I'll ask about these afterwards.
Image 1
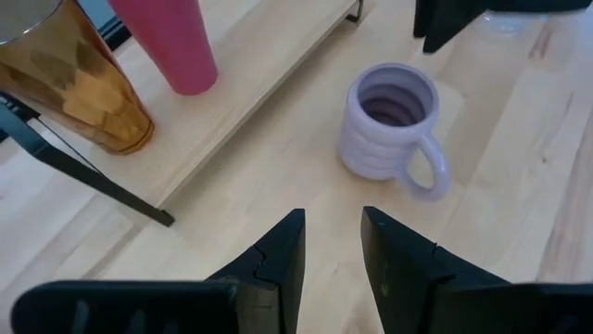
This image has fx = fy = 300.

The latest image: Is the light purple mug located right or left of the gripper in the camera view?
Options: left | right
right

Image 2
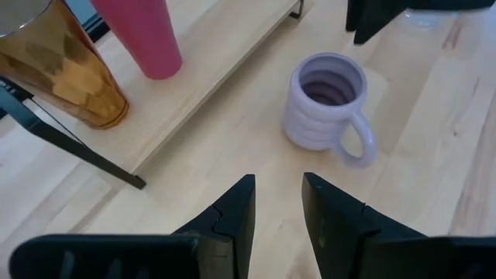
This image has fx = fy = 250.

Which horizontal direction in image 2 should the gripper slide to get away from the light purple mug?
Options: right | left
left

